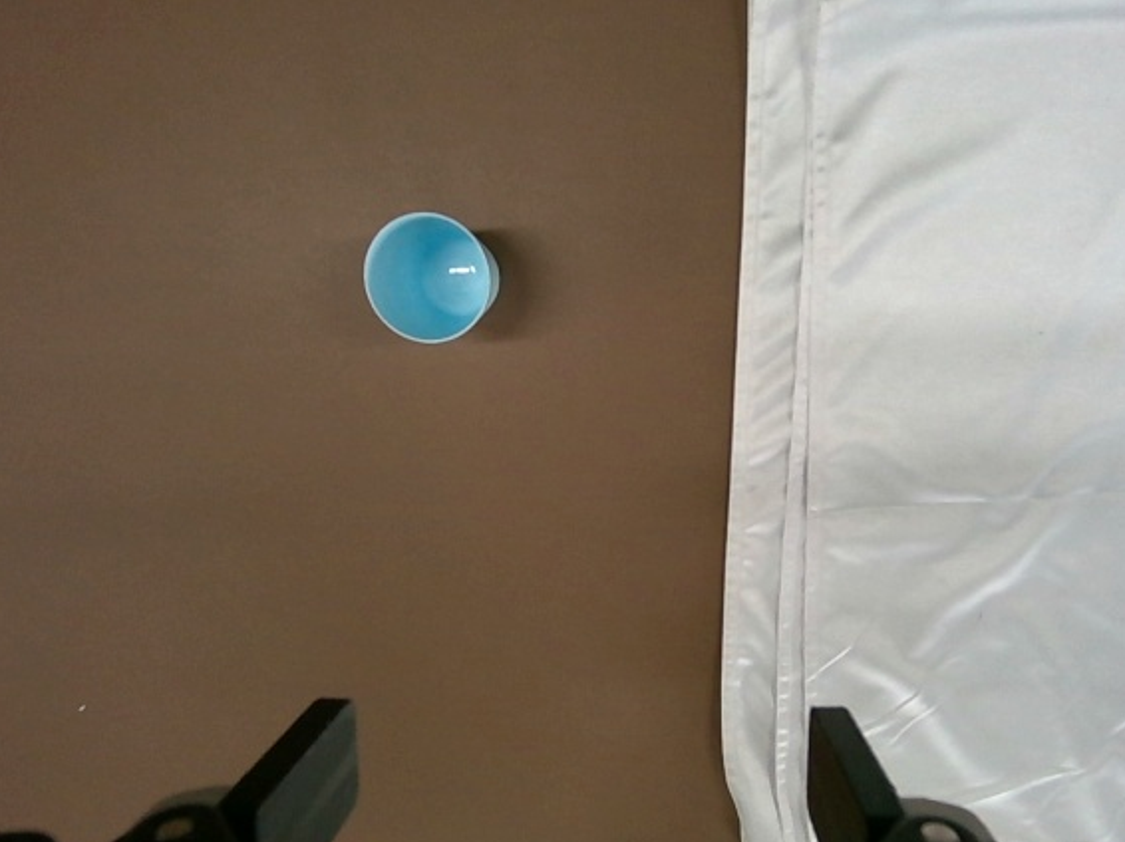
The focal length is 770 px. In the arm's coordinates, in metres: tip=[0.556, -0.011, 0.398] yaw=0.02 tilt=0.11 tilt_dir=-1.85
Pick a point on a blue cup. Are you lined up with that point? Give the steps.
Blue cup: at (430, 269)
Spot straight below the gripper: (635, 432)
Gap right in the image ≈ -0.140 m
Gap up in the image ≈ 0.118 m
Image right, in the arm's axes = (cos(yaw), sin(yaw)) = (cos(0.02), sin(0.02)) = (1.000, 0.020)
Image up, in the arm's axes = (-sin(yaw), cos(yaw)) = (-0.020, 1.000)
Move = gap right * image right + gap up * image up = -0.140 * (1.000, 0.020) + 0.118 * (-0.020, 1.000) = (-0.142, 0.115) m
New position = tip + move = (0.556, -0.011) + (-0.142, 0.115) = (0.414, 0.104) m
Distance to move = sqrt((-0.142)^2 + 0.115^2) = 0.183 m
Lined up (within 0.02 m)? 0.183 >= 0.02, so no
